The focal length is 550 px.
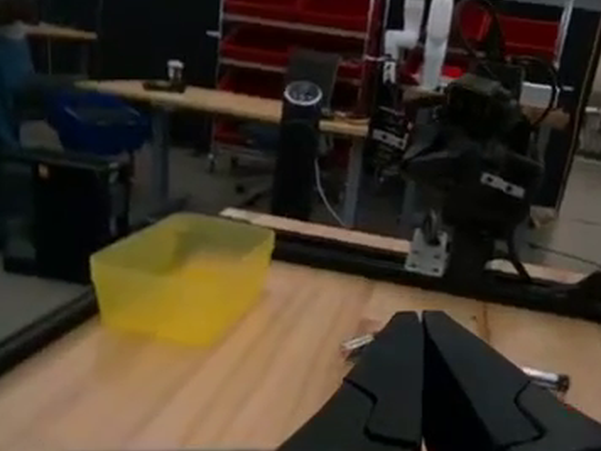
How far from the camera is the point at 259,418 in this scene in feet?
1.395

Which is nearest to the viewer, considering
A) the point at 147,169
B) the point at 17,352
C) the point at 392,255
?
the point at 17,352

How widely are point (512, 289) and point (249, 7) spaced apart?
3948mm

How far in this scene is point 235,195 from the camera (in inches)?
154.37

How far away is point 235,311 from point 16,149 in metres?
2.364

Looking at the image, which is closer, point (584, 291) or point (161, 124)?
point (584, 291)

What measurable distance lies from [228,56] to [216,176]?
905mm

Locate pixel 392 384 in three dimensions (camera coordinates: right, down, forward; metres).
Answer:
(0.012, 0.021, 0.071)

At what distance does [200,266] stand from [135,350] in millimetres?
195

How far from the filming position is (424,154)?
0.503 m

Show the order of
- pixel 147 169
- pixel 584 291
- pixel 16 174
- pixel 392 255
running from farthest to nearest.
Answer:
pixel 147 169 → pixel 16 174 → pixel 392 255 → pixel 584 291

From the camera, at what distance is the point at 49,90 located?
11.088 ft

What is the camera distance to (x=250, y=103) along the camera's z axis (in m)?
3.255

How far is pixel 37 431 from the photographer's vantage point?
39.4 centimetres

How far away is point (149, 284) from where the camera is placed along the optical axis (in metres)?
0.505

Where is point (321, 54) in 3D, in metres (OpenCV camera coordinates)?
(0.156, -1.178, 3.829)

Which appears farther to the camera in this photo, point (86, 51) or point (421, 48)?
point (86, 51)

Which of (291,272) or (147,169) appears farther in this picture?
(147,169)

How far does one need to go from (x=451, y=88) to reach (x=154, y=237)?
1.169 ft

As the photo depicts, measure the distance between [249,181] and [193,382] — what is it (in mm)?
3858

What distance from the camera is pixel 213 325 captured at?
0.521m

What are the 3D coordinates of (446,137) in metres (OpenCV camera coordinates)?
(0.145, -0.087, 0.530)

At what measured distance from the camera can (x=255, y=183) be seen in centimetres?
423.1
